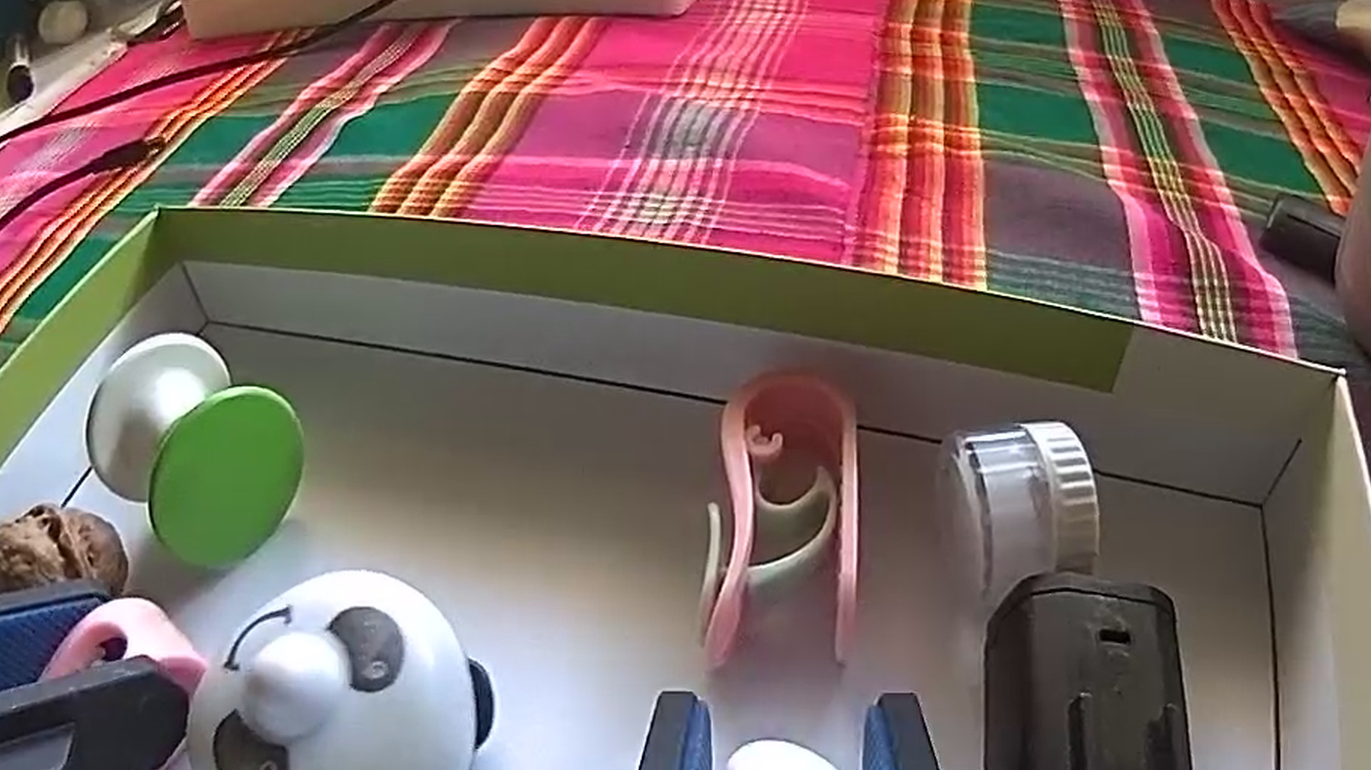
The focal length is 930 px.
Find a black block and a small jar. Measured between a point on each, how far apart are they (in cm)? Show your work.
Black block: pixel (1084, 731), depth ≈ 10.7 cm
Small jar: pixel (1016, 489), depth ≈ 12.6 cm
Difference across the image ≈ 3.0 cm
Depth difference = 12.6 - 10.7 = 1.9 cm
Straight-line distance = √(difference across the image² + depth difference²) = √(3.0² + 1.9²) = 3.6 cm
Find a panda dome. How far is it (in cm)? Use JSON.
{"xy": [340, 716], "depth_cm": 10.9}
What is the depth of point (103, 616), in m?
0.115
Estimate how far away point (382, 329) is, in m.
0.175
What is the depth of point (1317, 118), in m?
0.276
